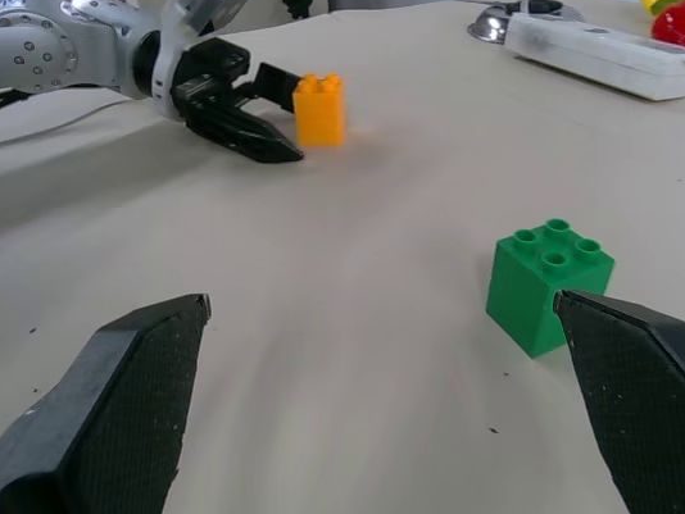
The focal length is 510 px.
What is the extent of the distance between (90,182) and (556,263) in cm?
31.4

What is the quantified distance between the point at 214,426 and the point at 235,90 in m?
0.275

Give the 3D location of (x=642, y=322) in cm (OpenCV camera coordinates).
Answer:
(4.5, 1.0, 7.4)

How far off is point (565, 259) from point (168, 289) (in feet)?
0.599

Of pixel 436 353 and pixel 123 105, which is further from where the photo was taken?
pixel 123 105

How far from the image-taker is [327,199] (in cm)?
31.0

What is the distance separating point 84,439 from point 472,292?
19.3 centimetres

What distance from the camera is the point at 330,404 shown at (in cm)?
18.6

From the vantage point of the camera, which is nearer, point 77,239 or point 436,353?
point 436,353

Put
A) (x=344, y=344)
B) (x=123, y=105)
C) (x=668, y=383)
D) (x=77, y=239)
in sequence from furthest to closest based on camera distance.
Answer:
(x=123, y=105), (x=77, y=239), (x=344, y=344), (x=668, y=383)

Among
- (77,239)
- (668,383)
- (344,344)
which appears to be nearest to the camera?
(668,383)

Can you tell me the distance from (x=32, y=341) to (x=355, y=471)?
163mm

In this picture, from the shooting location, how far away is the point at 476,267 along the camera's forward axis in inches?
9.56

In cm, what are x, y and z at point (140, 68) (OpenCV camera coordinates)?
(-14.4, -13.5, 36.7)

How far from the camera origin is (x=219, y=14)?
33.9 centimetres

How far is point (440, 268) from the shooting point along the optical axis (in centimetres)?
24.4

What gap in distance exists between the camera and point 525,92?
0.436m

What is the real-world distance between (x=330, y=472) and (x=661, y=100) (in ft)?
1.326

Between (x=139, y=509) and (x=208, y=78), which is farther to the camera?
(x=208, y=78)

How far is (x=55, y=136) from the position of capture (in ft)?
1.418

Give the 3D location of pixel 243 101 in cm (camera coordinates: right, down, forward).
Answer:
(-7.6, -11.9, 39.2)

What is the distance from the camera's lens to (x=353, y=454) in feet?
0.552

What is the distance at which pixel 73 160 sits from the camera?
1.279ft
